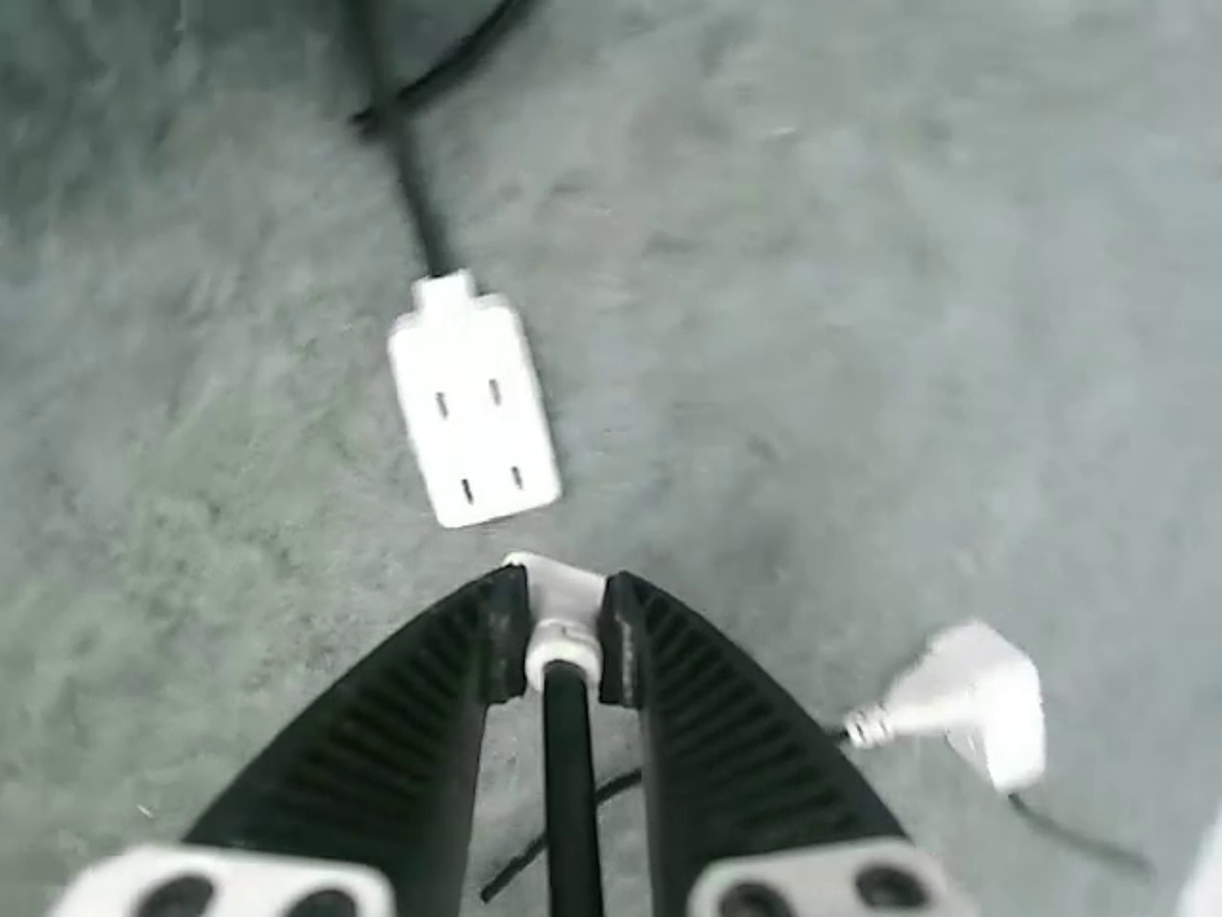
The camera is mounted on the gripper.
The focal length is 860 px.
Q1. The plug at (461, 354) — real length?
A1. My estimate is 5.7 cm.

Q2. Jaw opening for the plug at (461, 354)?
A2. About 3.0 cm.

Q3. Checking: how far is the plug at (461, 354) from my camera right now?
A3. The depth is 18.7 cm.

